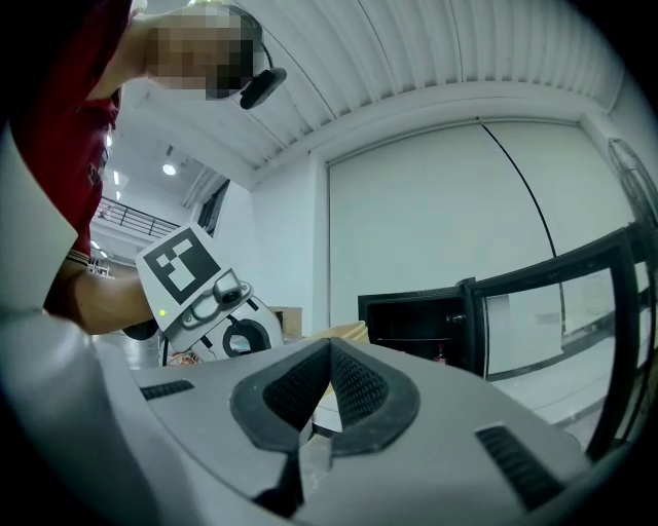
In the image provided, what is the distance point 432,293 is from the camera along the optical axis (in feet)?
1.440

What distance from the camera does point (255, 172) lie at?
216.1cm

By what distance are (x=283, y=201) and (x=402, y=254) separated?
4.613ft

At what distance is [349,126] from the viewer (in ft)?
4.661

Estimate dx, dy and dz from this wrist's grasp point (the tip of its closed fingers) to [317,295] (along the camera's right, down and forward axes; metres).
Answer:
(-0.097, 0.226, 1.122)

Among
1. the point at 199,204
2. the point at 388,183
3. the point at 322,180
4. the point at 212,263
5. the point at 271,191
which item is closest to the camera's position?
the point at 212,263

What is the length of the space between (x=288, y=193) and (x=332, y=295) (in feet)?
4.139

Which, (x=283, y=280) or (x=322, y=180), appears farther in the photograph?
(x=322, y=180)

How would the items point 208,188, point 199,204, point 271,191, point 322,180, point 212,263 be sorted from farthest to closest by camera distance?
point 199,204 → point 208,188 → point 271,191 → point 322,180 → point 212,263

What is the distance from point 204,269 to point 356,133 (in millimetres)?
1955

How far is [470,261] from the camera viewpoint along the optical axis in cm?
85.9

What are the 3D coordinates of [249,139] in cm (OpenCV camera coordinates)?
(-107.7, -162.5, 162.4)

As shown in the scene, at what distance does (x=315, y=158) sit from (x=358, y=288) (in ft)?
4.997

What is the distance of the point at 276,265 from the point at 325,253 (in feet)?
1.700

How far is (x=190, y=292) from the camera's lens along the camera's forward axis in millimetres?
104

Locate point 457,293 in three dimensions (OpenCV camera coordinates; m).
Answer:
(0.391, 0.101, 0.396)

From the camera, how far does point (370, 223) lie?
52.26 inches

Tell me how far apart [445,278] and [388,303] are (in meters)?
0.732

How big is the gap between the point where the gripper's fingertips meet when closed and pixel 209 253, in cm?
12.4

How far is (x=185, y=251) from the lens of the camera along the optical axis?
0.108 meters

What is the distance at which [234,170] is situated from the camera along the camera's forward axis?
1.919 m

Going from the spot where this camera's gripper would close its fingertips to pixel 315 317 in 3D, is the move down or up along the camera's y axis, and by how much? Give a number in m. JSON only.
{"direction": "down", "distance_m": 0.391}

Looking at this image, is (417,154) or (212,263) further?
(417,154)

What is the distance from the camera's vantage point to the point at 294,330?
1.156 m

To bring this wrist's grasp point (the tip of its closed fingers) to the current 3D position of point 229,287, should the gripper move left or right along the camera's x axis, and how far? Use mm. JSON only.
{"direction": "left", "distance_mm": 88}

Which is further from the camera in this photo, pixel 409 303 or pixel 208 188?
pixel 208 188

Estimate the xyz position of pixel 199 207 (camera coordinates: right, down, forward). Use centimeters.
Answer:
(-550.8, -227.9, 526.2)
